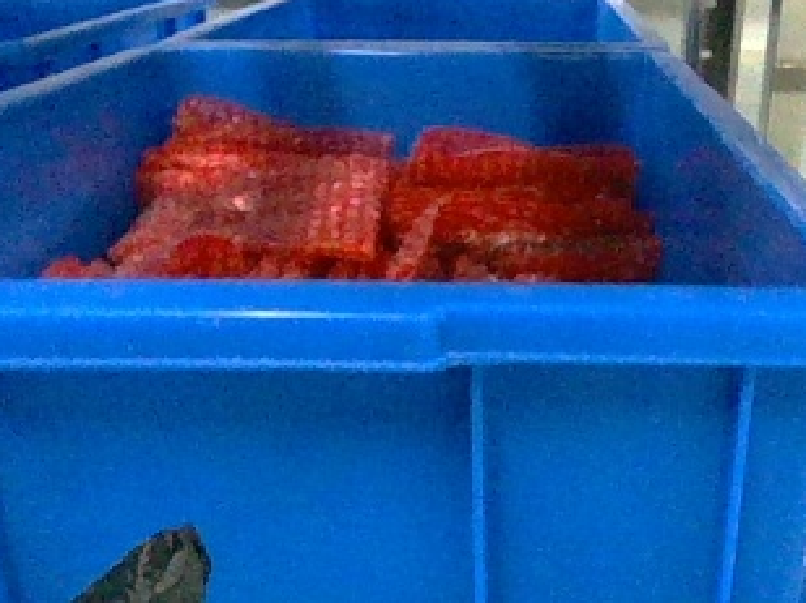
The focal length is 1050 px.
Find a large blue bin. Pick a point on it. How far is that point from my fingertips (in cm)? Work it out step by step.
Where the fingertips would meet: pixel (617, 574), depth ≈ 10.1 cm
Large blue bin: pixel (303, 14), depth ≈ 108.6 cm
Ahead = object depth - fingertip depth = 108.6 - 10.1 = 98.5 cm
Right of the fingertips ≈ -23.7 cm
Down from the fingertips ≈ -35.7 cm
Total distance = sqrt(ahead^2 + right^2 + down^2) = sqrt(98.5^2 + (-23.7)^2 + (-35.7)^2) = 107.4 cm
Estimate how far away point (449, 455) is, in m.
0.263
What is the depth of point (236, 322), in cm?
23.8
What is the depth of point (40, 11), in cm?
111.9
